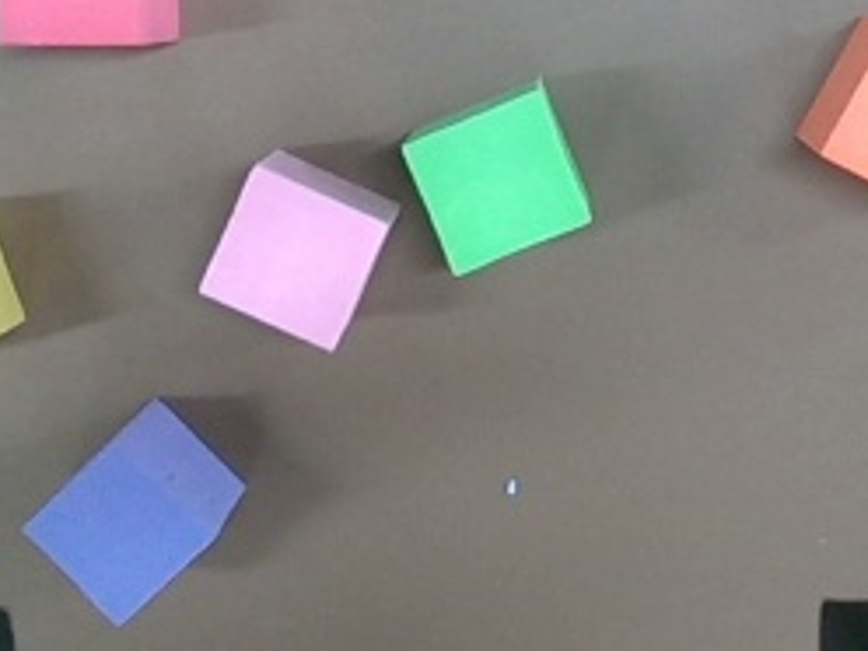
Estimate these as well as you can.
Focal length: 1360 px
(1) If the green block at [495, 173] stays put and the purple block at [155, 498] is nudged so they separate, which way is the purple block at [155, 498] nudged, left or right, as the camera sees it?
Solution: left
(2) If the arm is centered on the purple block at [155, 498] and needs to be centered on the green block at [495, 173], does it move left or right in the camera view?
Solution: right
